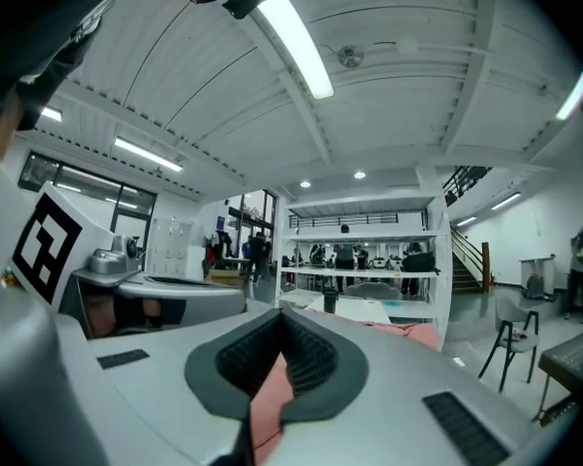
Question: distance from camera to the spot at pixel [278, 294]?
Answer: About 187 cm

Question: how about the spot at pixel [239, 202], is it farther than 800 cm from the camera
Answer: No

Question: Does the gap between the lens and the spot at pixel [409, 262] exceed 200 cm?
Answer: No

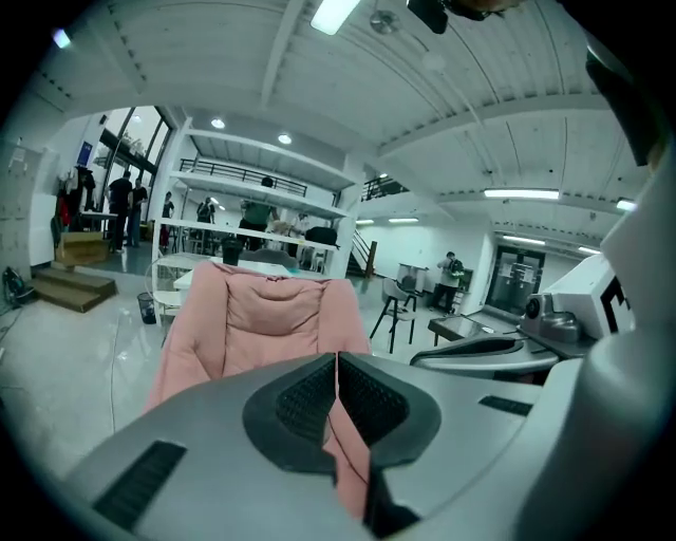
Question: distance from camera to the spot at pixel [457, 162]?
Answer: About 194 cm

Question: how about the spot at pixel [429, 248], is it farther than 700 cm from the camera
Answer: No

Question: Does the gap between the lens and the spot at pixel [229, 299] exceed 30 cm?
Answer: Yes

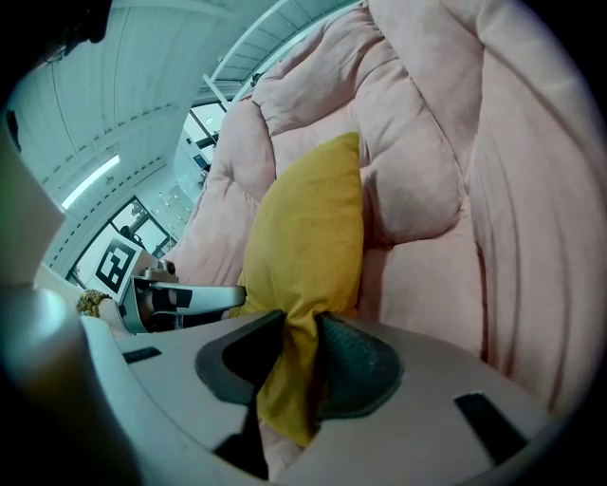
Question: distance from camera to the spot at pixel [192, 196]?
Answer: About 324 cm

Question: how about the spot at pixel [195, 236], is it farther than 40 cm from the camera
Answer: No

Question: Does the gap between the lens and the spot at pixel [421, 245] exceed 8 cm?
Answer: Yes

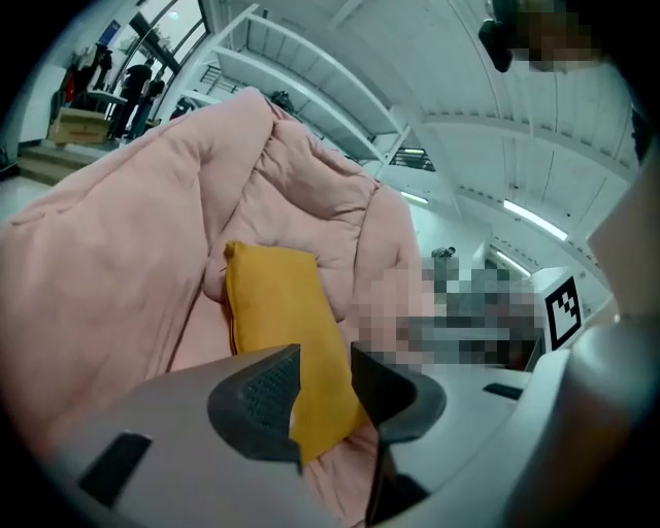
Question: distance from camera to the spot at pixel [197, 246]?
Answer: About 18 cm

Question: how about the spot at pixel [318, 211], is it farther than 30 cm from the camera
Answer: Yes

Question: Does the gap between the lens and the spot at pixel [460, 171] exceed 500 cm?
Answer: No

